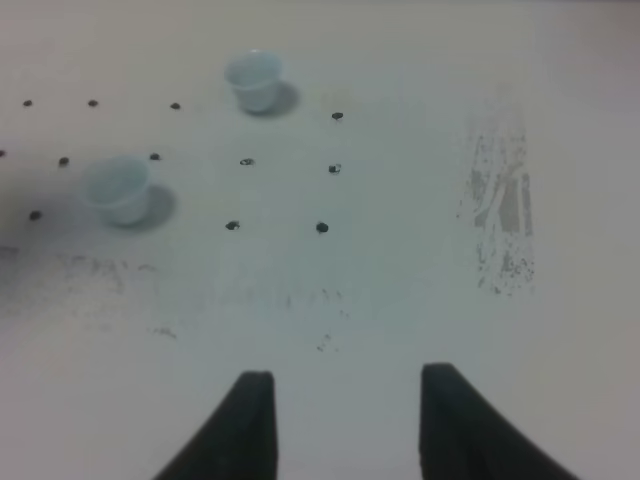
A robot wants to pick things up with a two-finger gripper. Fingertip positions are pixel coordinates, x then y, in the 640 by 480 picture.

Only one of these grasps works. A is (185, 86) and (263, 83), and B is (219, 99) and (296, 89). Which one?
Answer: B

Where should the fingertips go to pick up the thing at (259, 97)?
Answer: [[218, 101], [297, 87]]

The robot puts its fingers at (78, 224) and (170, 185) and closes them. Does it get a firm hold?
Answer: Yes

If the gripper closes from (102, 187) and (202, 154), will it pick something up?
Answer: No

